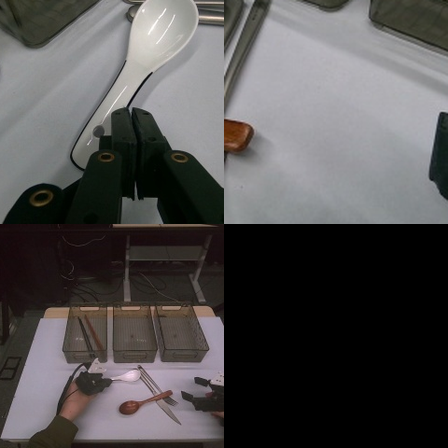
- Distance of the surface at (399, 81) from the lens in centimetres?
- Its depth is about 18.4 cm.
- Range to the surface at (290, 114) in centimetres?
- Close to 16.7 cm.
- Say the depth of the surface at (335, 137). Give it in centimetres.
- About 15.8 cm from the camera.
